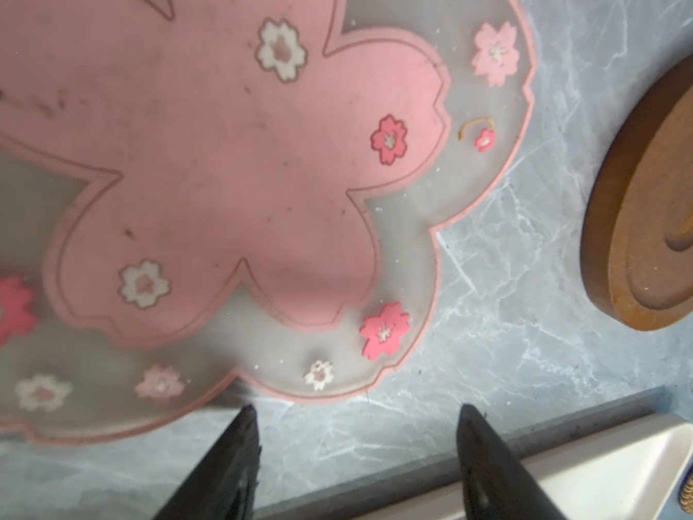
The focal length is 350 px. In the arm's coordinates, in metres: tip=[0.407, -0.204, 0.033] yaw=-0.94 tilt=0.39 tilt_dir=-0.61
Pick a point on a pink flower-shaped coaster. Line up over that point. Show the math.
Pink flower-shaped coaster: at (252, 123)
Spot straight below the gripper: (334, 380)
Offset right in the image ≈ -0.018 m
Offset up in the image ≈ 0.074 m
Image right, in the arm's axes = (cos(yaw), sin(yaw)) = (cos(-0.94), sin(-0.94)) = (0.590, -0.808)
Image up, in the arm's axes = (-sin(yaw), cos(yaw)) = (0.808, 0.590)
Move = offset right × image right + offset up × image up = -0.018 × (0.590, -0.808) + 0.074 × (0.808, 0.590) = (0.049, 0.058) m
New position = tip + move = (0.407, -0.204) + (0.049, 0.058) = (0.456, -0.146) m
Length of the move = √(0.049² + 0.058²) = 0.076 m
Lined up before moving (within 0.02 m)? 0.076 ≥ 0.02, so no
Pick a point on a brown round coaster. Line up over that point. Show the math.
Brown round coaster: at (692, 173)
Spot straight below the gripper: (334, 380)
Offset right in the image ≈ 0.146 m
Offset up in the image ≈ 0.053 m
Image right, in the arm's axes = (cos(yaw), sin(yaw)) = (cos(-0.94), sin(-0.94)) = (0.590, -0.808)
Image up, in the arm's axes = (-sin(yaw), cos(yaw)) = (0.808, 0.590)
Move = offset right × image right + offset up × image up = 0.146 × (0.590, -0.808) + 0.053 × (0.808, 0.590) = (0.129, -0.087) m
New position = tip + move = (0.407, -0.204) + (0.129, -0.087) = (0.536, -0.291) m
Length of the move = √(0.129² + (-0.087)²) = 0.156 m
Lined up before moving (within 0.02 m)? 0.156 ≥ 0.02, so no
